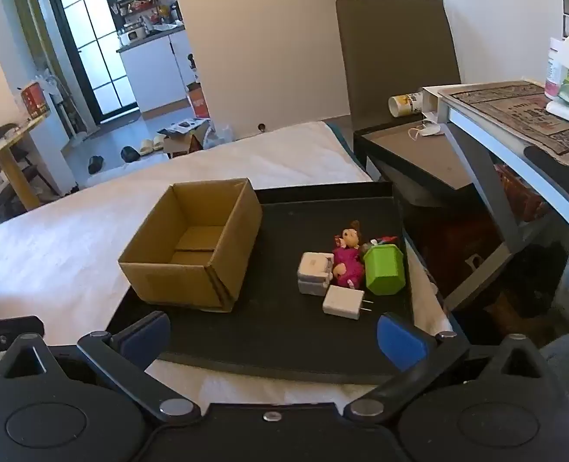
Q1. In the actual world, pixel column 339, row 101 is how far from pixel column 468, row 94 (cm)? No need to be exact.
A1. 151

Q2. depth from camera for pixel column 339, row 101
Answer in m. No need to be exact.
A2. 1.73

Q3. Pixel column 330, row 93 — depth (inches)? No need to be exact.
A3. 67

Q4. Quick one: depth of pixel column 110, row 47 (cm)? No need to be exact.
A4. 250

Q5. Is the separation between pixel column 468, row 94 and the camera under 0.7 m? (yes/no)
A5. Yes.

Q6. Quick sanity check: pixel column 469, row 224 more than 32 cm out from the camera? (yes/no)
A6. Yes.

